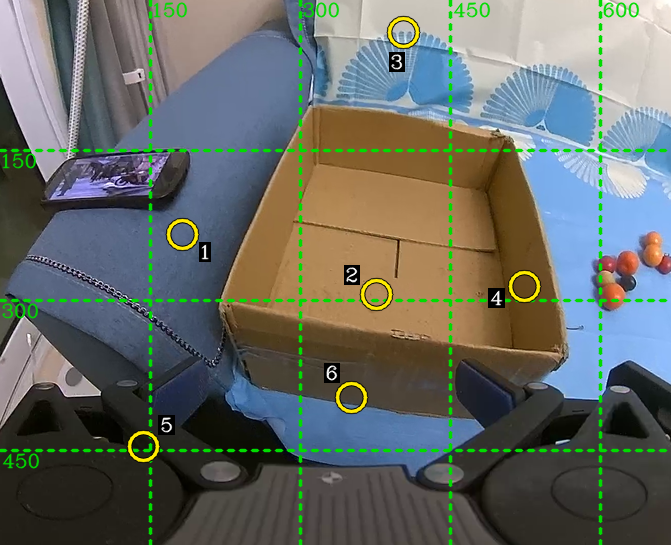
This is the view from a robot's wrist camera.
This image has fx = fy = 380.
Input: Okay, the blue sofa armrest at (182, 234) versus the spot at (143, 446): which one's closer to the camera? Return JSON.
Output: {"value": "spot at (143, 446)"}
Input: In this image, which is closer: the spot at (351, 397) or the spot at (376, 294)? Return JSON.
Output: {"value": "spot at (351, 397)"}
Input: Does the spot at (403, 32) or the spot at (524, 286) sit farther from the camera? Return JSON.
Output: {"value": "spot at (403, 32)"}
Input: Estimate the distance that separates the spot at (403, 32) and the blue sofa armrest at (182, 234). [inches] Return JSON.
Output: {"value_in": 22.5}
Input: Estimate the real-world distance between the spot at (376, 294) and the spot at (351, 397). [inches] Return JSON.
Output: {"value_in": 4.7}
